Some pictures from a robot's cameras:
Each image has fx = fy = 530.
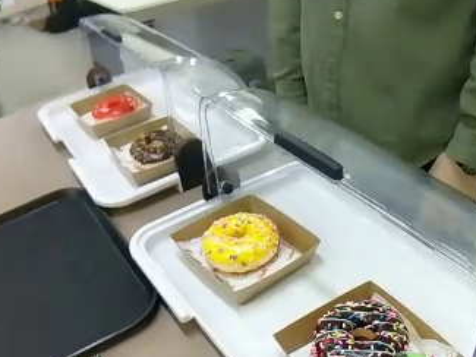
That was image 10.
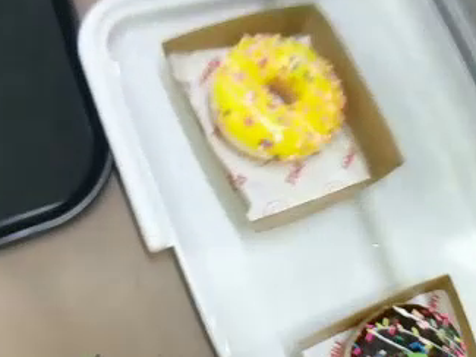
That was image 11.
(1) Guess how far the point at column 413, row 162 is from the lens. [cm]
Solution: 35.0
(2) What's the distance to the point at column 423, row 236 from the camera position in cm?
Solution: 33.5
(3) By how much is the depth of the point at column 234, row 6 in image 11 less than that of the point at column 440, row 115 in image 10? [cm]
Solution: 32.6
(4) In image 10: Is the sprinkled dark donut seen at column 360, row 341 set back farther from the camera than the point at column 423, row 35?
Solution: Nope
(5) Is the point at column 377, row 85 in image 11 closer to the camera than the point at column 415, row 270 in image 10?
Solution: Yep
